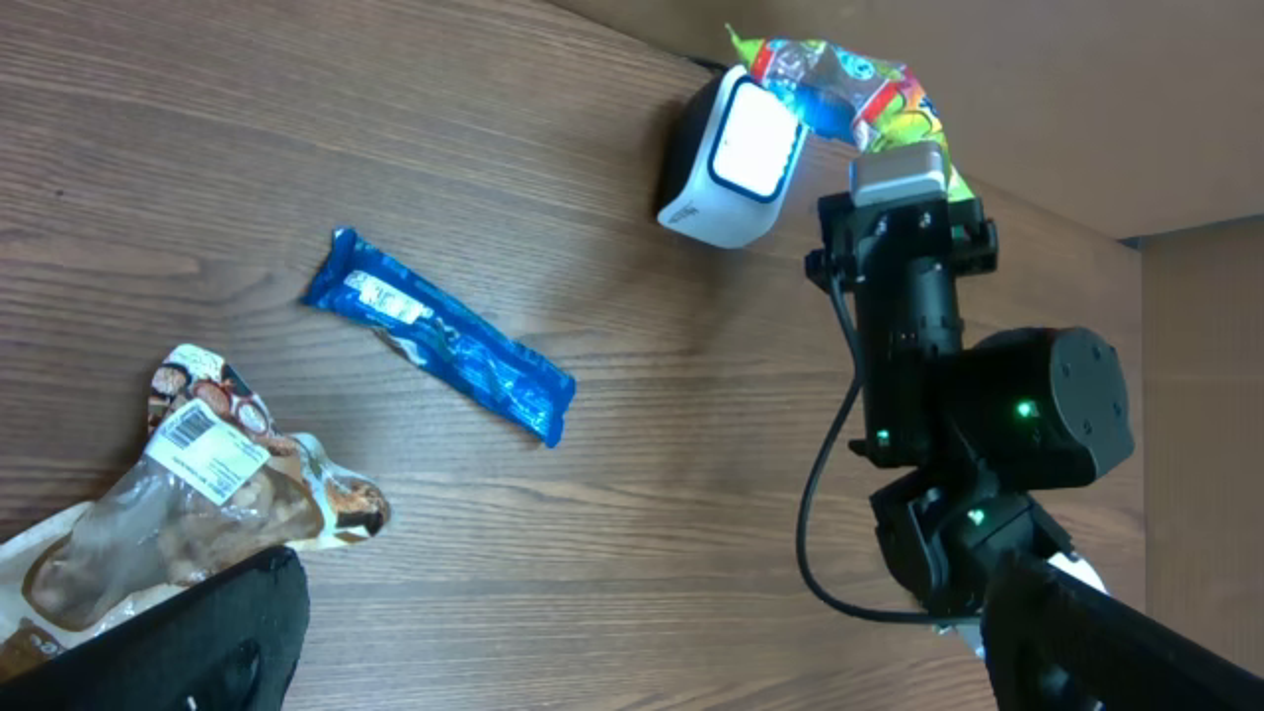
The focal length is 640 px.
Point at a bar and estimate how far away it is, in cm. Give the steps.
Location: (439, 360)
Edge pixels: (323, 263), (569, 406)
Size in the image = √((569 - 323)² + (406 - 263)²) = 285 px
Actual size ≈ 18.8 cm
Distance = focal length · actual size / size in the image = 640 · 18.8 / 285 = 42.2 cm
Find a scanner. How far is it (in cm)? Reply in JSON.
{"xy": [729, 153], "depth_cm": 49.6}
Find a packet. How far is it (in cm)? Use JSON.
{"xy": [858, 89], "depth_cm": 36.4}
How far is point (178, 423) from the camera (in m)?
0.326
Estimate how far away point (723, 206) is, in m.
0.506
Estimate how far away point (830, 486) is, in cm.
62.0
